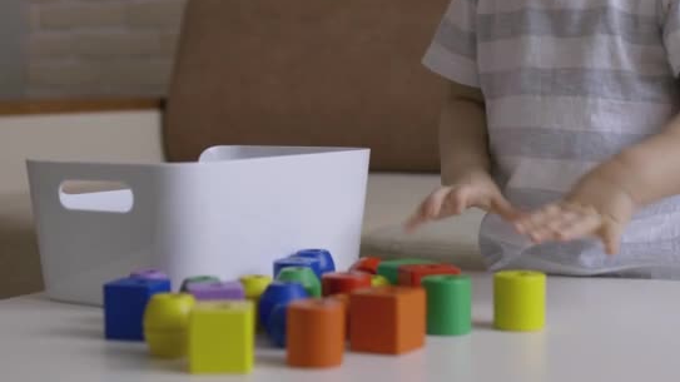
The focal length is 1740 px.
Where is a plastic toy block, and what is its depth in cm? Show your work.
Pixel: (387, 320)
Endpoints: (350, 325), (425, 314)
Size in the image = sqrt((425 - 350)**2 + (325 - 314)**2) = 76 px
Real size ~ 5.4 cm
Distance = focal length * real size / size in the image = 1740 * 5.4 / 76 = 123.6 cm
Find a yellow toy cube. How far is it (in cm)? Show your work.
Pixel: (222, 337)
Endpoints: (213, 372), (229, 302)
Size in the image = sqrt((229 - 213)**2 + (372 - 302)**2) = 72 px
Real size ~ 4.9 cm
Distance = focal length * real size / size in the image = 1740 * 4.9 / 72 = 118.4 cm
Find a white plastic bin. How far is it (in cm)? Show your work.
Pixel: (195, 214)
Endpoints: (38, 234), (363, 194)
Size in the image = sqrt((363 - 38)**2 + (234 - 194)**2) = 327 px
Real size ~ 27.4 cm
Distance = focal length * real size / size in the image = 1740 * 27.4 / 327 = 145.8 cm
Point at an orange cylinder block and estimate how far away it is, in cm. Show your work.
Pixel: (316, 333)
Endpoints: (308, 366), (323, 298)
Size in the image = sqrt((323 - 308)**2 + (366 - 298)**2) = 70 px
Real size ~ 4.8 cm
Distance = focal length * real size / size in the image = 1740 * 4.8 / 70 = 119.3 cm
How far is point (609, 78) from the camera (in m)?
1.63
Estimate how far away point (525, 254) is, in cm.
170.2
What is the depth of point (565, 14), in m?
1.65
